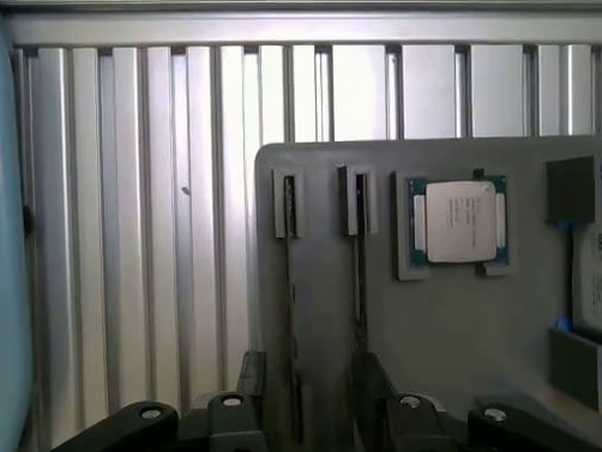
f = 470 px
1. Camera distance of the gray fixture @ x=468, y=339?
The gray fixture @ x=468, y=339 sits about 10.5 inches away.
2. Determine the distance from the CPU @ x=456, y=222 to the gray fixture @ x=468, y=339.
approx 2.7 inches
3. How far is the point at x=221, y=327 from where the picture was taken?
I'd say 10.3 inches.
